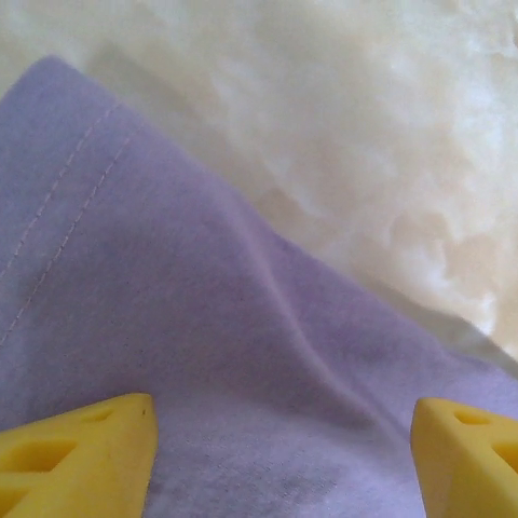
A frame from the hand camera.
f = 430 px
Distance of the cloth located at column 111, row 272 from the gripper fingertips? About 5.1 centimeters.
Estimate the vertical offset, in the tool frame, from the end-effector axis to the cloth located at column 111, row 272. Up 2.8 centimeters.
